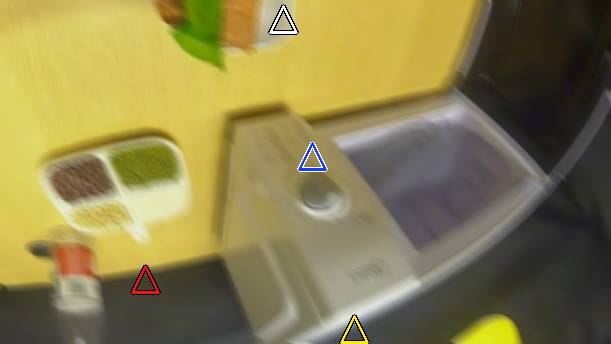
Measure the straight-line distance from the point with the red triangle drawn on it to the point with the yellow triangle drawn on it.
412 millimeters
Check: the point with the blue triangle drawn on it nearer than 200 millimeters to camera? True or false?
False
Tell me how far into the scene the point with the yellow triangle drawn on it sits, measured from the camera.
607 millimeters
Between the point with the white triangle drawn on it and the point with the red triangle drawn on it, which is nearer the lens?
The point with the white triangle drawn on it
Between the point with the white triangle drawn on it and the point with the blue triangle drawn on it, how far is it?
151 millimeters
